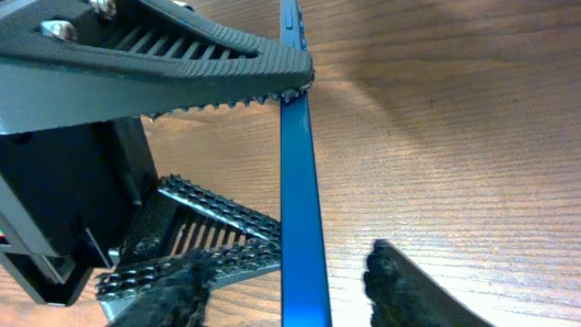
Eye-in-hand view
Q: Is distance camera to the table near (479, 119) smaller than 0.3 m? Format: JSON
A: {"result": true}
Q: how far away is pixel (395, 295) from the camera in this shot
Use m. Format: JSON
A: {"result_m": 0.07}
Q: In this image, which is closer: pixel (21, 293) or pixel (30, 205)? Format: JSON
A: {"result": "pixel (30, 205)"}
Q: Range to pixel (185, 75) in m? Format: JSON
A: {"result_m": 0.08}
Q: What distance separates pixel (498, 203) from the camera in m? Format: JSON
A: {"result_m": 0.24}
Q: Camera distance of pixel (78, 132) in m? Format: JSON
A: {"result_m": 0.12}
Q: I'd like the distance from the camera to pixel (236, 91). Use m. Format: JSON
A: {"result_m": 0.09}
